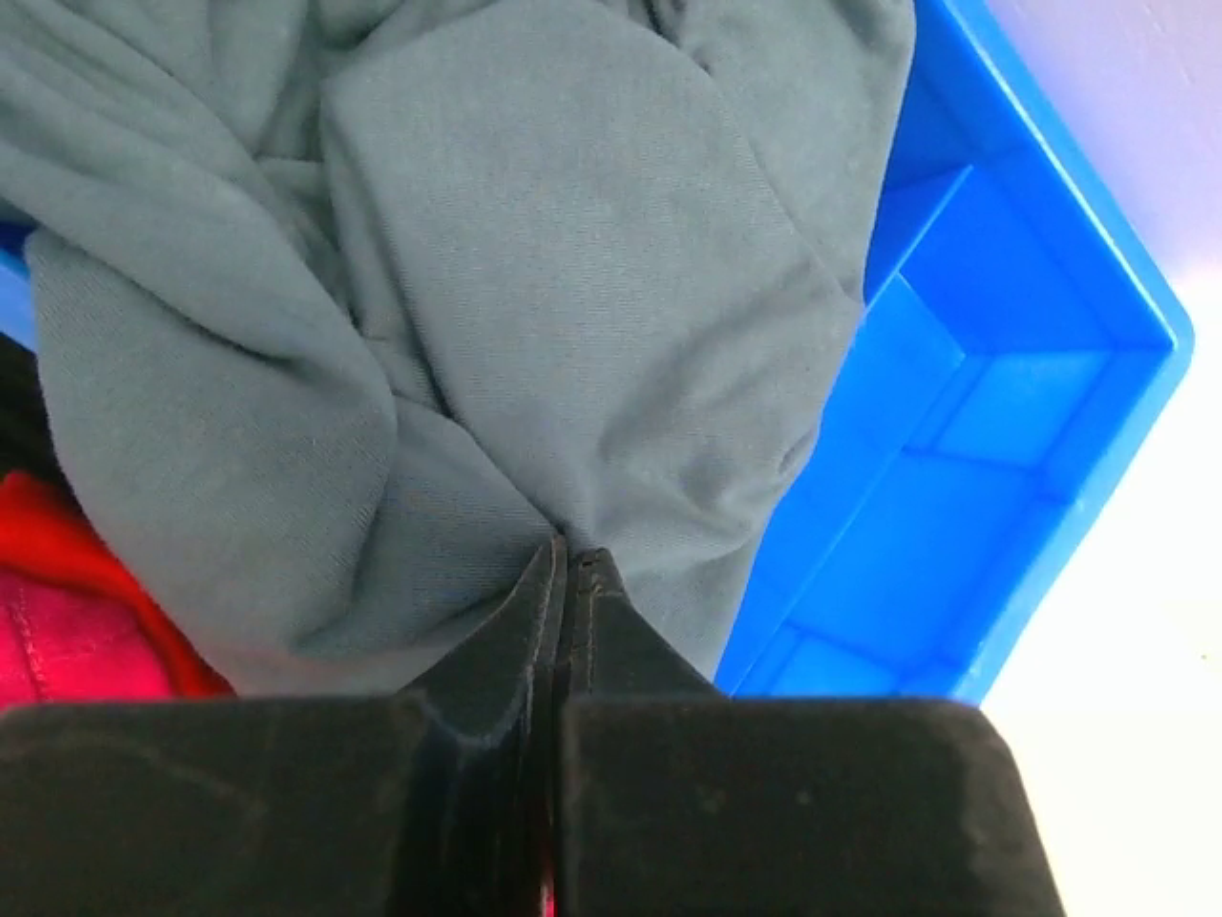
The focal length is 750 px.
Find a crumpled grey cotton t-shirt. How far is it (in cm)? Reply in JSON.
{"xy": [516, 287], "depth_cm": 14.4}
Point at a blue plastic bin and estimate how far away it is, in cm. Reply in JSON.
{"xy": [993, 440], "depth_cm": 25.6}
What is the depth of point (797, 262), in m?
0.168
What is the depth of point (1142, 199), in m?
0.305
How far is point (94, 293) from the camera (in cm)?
11.9
